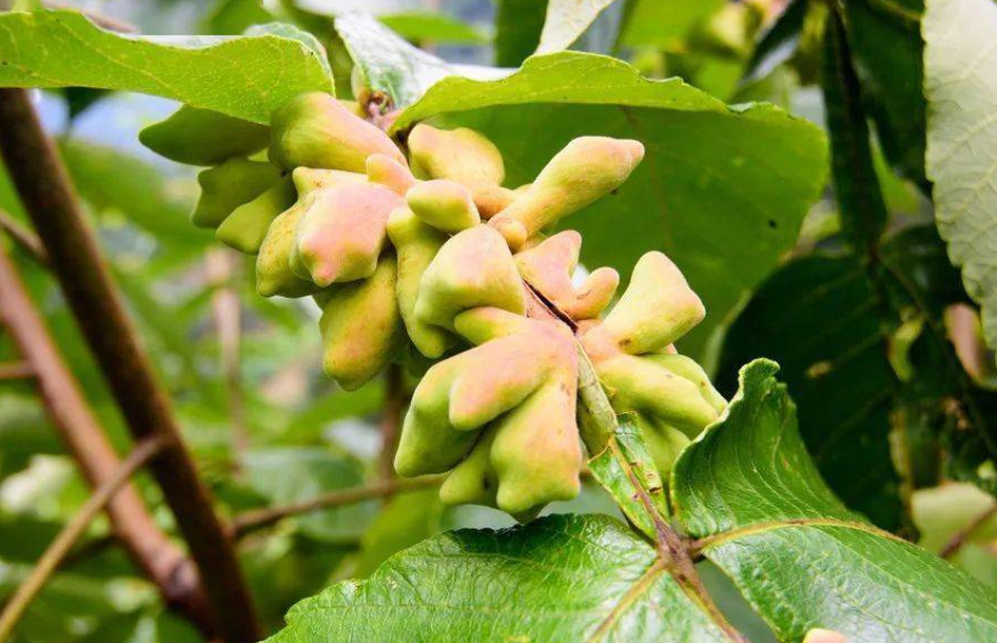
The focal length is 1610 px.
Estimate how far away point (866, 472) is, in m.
0.388
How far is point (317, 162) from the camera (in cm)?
28.6
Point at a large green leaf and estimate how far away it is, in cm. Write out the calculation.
Location: (679, 179)
Endpoints: (447, 77), (797, 227)
Apparent size = sqrt((797 - 447)^2 + (227 - 77)^2) = 381 px
Actual size: about 8.0 cm
Distance from the camera = focal length * actual size / apparent size = 1610 * 8.0 / 381 = 33.8 cm
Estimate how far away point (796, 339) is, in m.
0.404
